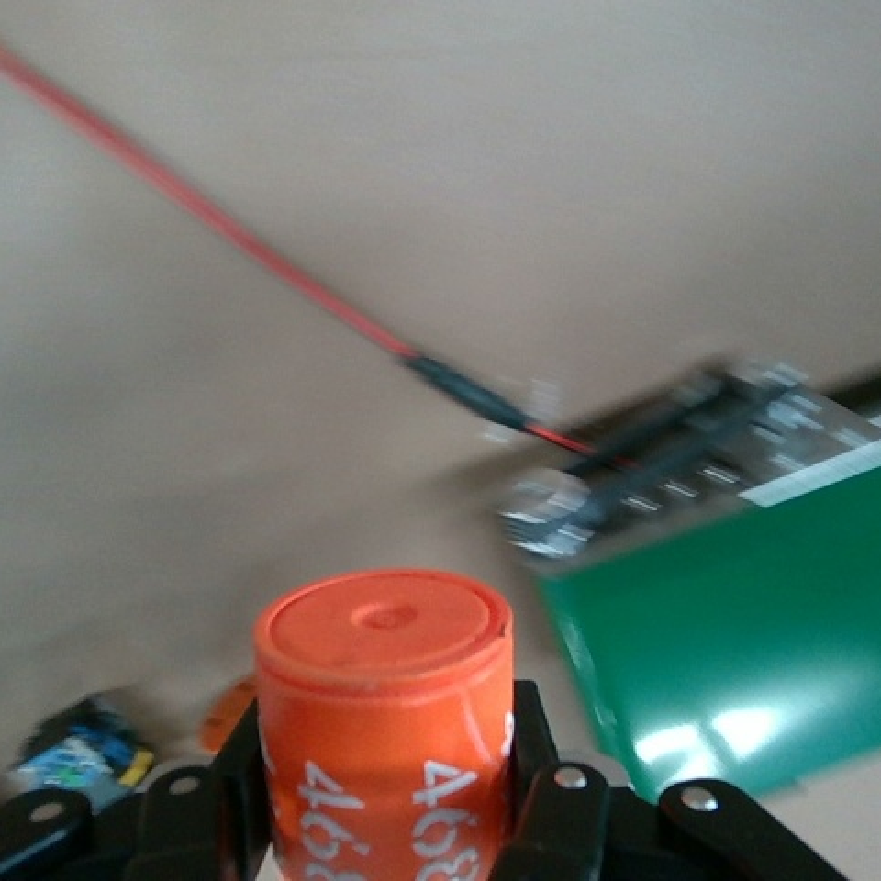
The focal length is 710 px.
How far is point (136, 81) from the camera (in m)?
0.23
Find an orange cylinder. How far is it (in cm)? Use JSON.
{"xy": [384, 669], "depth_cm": 10.5}
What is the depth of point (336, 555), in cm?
31.4
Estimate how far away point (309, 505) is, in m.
0.30
